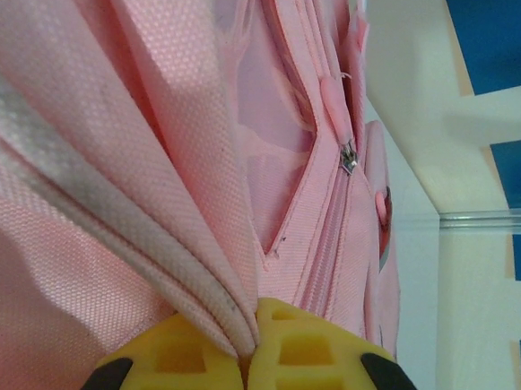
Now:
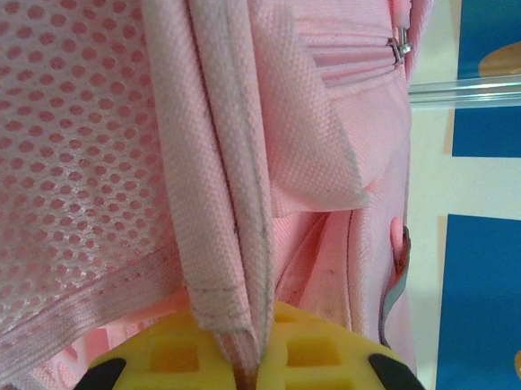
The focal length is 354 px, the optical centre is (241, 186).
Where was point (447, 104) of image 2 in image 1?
[503, 230]
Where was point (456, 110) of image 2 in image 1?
[513, 236]
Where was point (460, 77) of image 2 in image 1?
[512, 206]
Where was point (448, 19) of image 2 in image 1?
[485, 168]
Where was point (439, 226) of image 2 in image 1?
[512, 352]
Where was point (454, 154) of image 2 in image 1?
[517, 279]
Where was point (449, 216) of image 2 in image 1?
out of view
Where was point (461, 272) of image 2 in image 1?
out of view
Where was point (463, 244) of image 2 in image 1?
out of view
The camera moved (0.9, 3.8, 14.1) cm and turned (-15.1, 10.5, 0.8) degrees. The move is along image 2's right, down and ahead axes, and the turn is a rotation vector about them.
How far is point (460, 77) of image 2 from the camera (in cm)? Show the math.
Match in image 1: (512, 206)
Lens distortion: small
Without the rotation = (512, 206) rotated by (15.1, -10.5, -0.8) degrees = (424, 111)
Shift in x = 424 - 460 = -36 px
Pixels from centre = 424 - 241 = 183 px
Depth = (focal length · move right - pixels from centre · move ahead) / shift = (354 · 0.9 - 183 · 14.1) / (-36) = (318.6 - 2580.3) / (-36) = -2261.7 / (-36) = 62.8 cm
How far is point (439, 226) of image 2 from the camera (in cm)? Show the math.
Match in image 1: (512, 352)
Lens distortion: small
Without the rotation = (512, 352) rotated by (15.1, -10.5, -0.8) degrees = (407, 235)
Shift in x = 407 - 439 = -32 px
Pixels from centre = 407 - 241 = 166 px
Depth = (focal length · move right - pixels from centre · move ahead) / shift = (354 · 0.9 - 166 · 14.1) / (-32) = (318.6 - 2340.6) / (-32) = -2022 / (-32) = 63.2 cm
